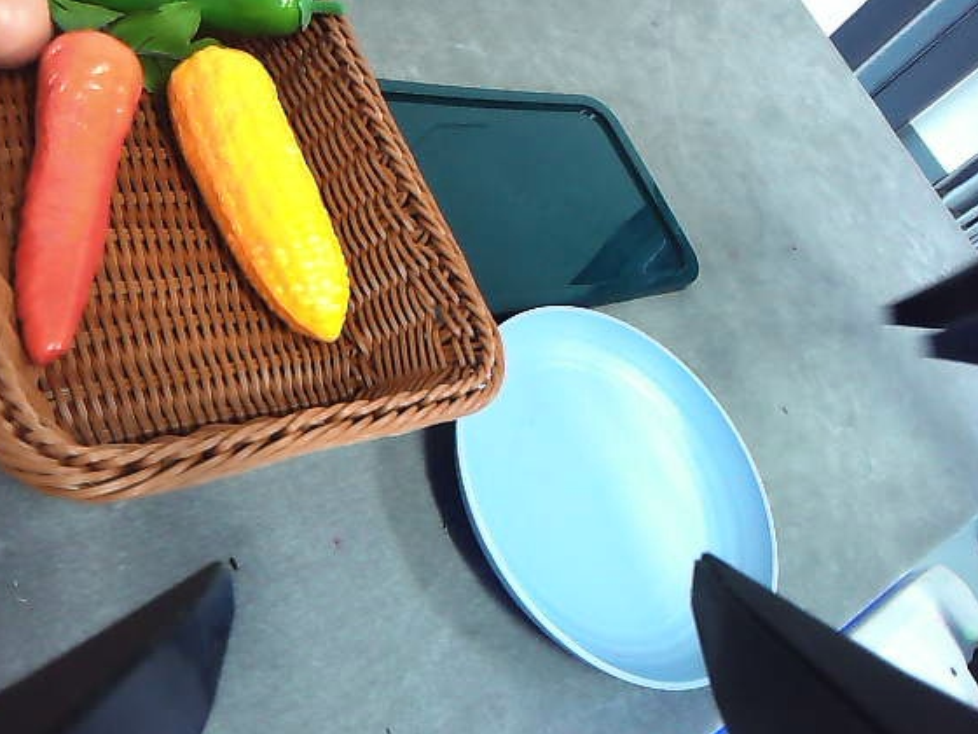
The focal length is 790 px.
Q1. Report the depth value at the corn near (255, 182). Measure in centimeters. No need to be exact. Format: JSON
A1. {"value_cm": 32}

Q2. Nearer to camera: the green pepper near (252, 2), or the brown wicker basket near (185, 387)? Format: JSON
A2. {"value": "brown wicker basket"}

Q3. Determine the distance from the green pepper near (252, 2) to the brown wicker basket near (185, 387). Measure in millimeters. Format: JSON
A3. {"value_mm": 184}

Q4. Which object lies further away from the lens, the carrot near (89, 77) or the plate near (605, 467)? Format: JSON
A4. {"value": "plate"}

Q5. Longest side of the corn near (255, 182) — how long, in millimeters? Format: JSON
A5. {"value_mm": 133}

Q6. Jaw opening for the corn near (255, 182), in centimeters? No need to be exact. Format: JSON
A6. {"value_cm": 4}

